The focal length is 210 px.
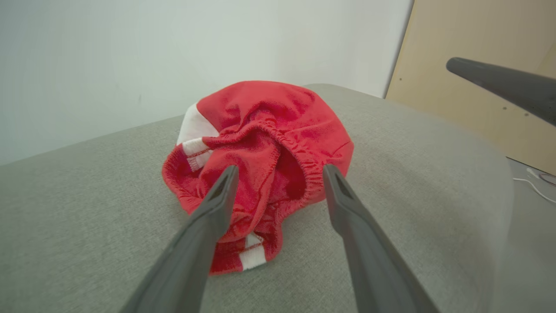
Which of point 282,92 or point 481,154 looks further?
point 481,154

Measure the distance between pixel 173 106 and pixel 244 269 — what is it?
1.643 feet

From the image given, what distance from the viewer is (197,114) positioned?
0.186 meters

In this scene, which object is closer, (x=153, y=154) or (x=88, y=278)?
(x=88, y=278)

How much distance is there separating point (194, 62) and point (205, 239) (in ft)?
1.836

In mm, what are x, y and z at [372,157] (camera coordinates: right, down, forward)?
(130, -14, 291)

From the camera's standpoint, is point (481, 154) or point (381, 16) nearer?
point (481, 154)

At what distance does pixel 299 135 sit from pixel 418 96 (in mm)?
1250

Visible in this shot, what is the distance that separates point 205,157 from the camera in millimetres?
177

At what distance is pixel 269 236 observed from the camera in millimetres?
161

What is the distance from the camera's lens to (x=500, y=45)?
32.28 inches

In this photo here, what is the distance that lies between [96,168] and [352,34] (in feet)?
3.224

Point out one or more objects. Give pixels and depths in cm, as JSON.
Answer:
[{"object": "gathered waistband", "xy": [300, 161], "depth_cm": 14.3}]

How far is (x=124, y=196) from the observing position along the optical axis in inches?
7.75

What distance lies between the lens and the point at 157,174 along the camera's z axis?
0.224 meters

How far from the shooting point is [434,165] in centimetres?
29.6

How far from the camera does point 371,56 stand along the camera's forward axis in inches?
40.34

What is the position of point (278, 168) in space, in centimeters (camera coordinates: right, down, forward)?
(-0.1, 0.1, 15.8)
